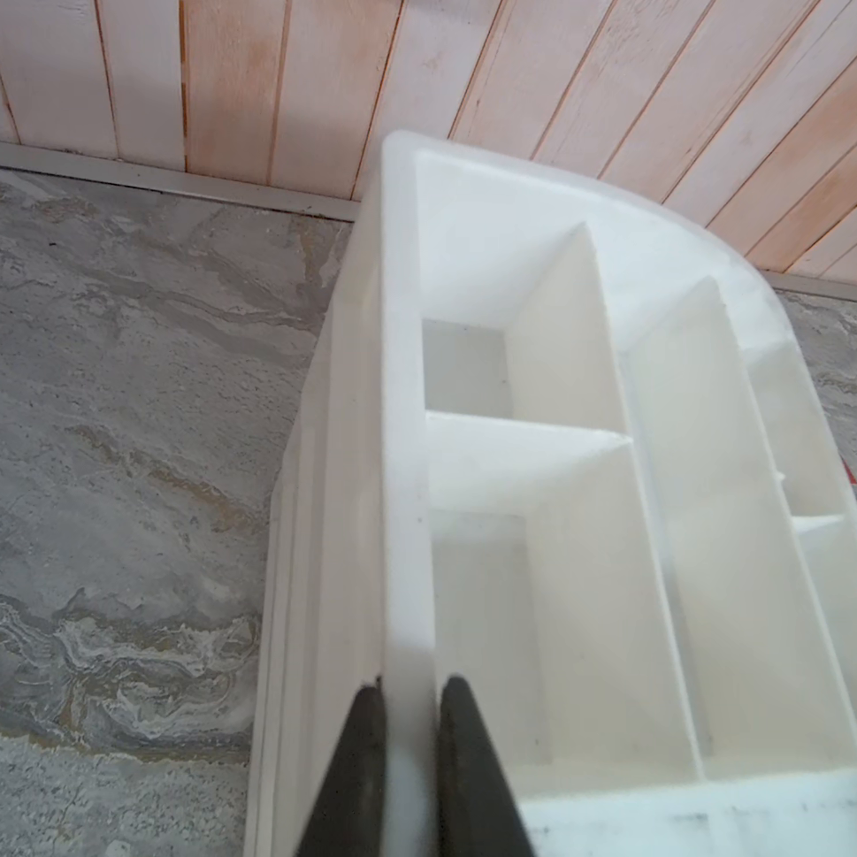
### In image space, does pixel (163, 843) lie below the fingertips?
yes

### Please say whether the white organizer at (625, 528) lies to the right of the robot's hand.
yes

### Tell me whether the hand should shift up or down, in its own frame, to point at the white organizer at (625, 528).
down

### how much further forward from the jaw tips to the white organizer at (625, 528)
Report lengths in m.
0.069 m

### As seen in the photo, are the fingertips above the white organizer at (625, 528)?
no

